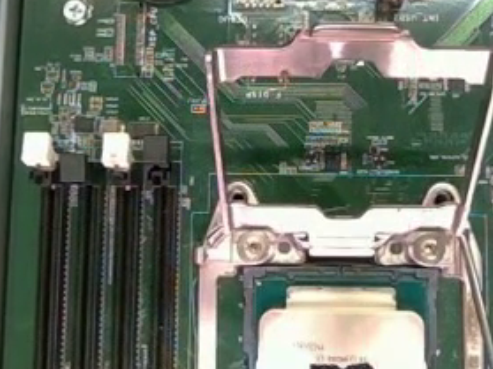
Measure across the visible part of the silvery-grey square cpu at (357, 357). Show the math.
Physical size ≈ 4.3 cm
Opposite edges: (256, 361), (424, 356)
Apparent size = √((424 - 256)² + (361 - 356)²) = 168 px
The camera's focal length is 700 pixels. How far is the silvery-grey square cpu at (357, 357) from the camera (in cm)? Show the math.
Distance from the camera = focal length · physical size / apparent size = 700 · 4.3 / 168 = 17.9 cm
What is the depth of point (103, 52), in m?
0.20
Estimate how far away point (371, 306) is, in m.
0.18
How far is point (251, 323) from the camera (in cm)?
18.4
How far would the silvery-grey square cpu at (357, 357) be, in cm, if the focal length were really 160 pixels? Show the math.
Distance from the camera = focal length · physical size / apparent size = 160 · 4.3 / 168 = 4.1 cm
